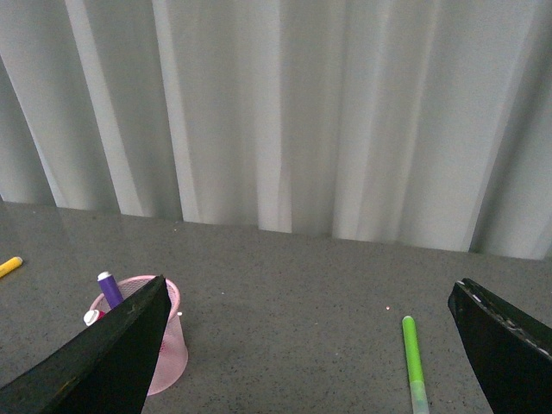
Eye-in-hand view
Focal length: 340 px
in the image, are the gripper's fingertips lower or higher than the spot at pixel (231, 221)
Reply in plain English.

The gripper's fingertips are lower in the image.

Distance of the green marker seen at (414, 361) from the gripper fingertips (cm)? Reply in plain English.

The green marker seen at (414, 361) sits 35.9 cm from the gripper's fingertips.

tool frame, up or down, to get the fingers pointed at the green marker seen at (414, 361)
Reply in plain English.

In the end effector's frame, pointing straight at the green marker seen at (414, 361) requires the gripper to move down.

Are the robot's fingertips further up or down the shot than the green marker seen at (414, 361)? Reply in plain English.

The robot's fingertips are further up in the shot.

